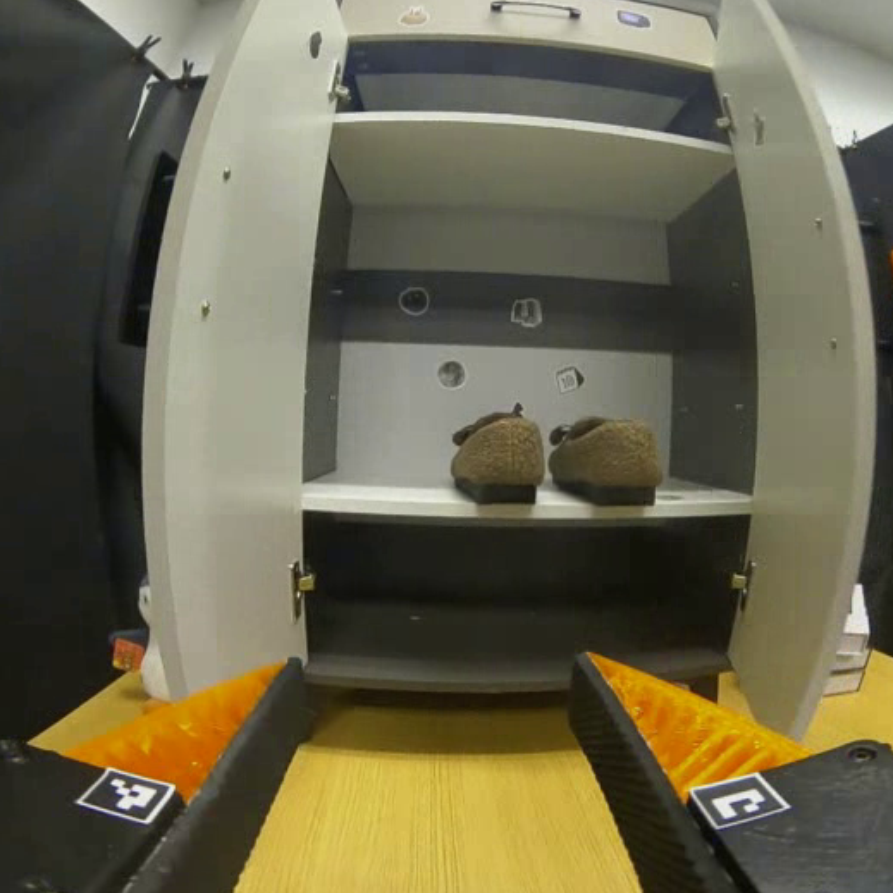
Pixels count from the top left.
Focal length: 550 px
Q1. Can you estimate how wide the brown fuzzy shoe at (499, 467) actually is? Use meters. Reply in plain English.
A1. Roughly 0.081 meters.

